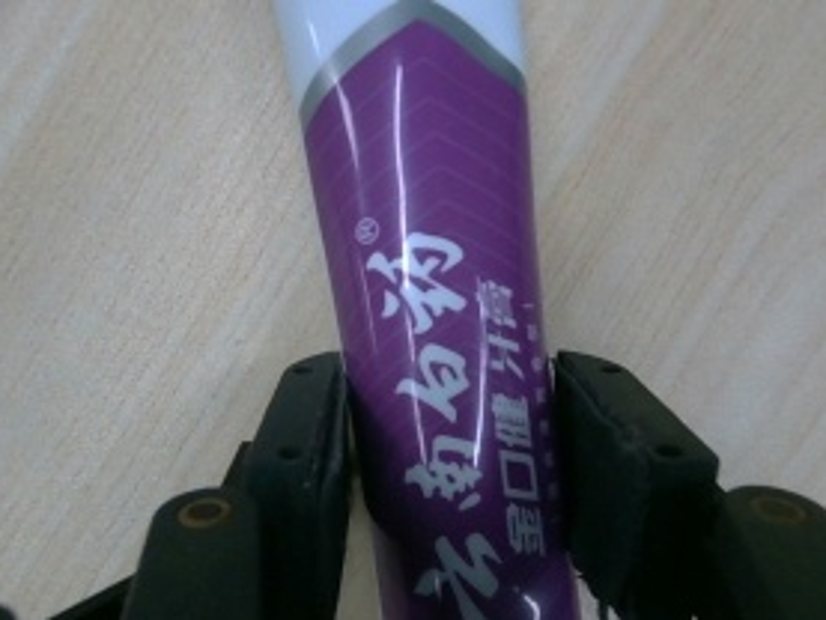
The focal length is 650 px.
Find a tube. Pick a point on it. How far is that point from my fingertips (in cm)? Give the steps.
Where the fingertips would meet: at (454, 400), depth ≈ 11.4 cm
Tube: at (407, 67), depth ≈ 7.6 cm
Forward = object depth - fingertip depth = 7.6 - 11.4 = -3.8 cm
Right of the fingertips ≈ -0.9 cm
Down from the fingertips ≈ -4.2 cm
Distance = sqrt(forward^2 + right^2 + down^2) = sqrt((-3.8)^2 + (-0.9)^2 + (-4.2)^2) = 5.7 cm
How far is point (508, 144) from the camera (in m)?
0.079
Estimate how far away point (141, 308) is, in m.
0.111
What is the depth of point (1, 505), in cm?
11.1
